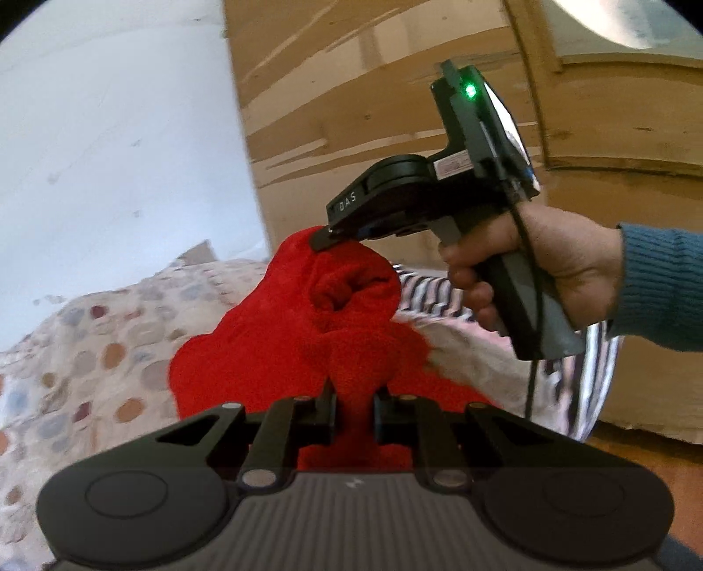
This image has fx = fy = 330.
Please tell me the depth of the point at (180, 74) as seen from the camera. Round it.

109 centimeters

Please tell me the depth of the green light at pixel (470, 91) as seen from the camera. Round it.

14 centimeters

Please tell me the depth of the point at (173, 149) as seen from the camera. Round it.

118 centimeters

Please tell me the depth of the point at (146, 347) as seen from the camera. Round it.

47 centimeters

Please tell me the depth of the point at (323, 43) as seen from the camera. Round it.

81 centimeters

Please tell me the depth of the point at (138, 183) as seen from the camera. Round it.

111 centimeters

